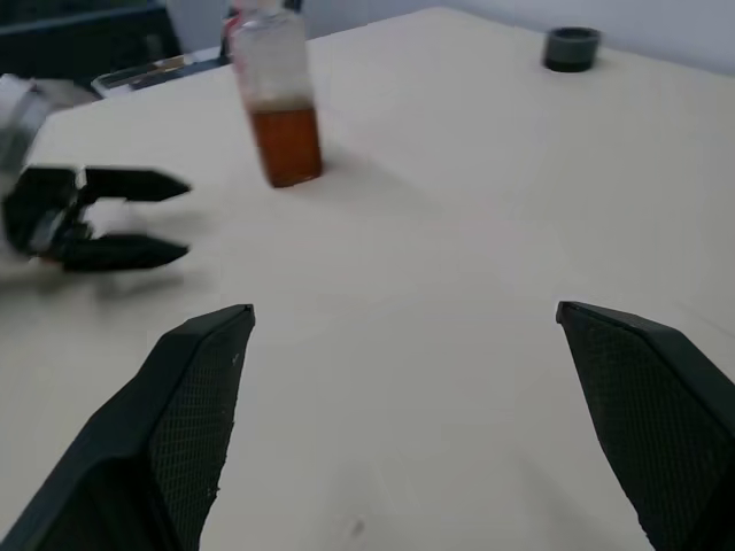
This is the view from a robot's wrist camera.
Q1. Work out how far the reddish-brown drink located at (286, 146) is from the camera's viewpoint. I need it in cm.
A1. 40 cm

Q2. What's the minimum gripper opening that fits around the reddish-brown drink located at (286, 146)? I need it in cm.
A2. 5 cm

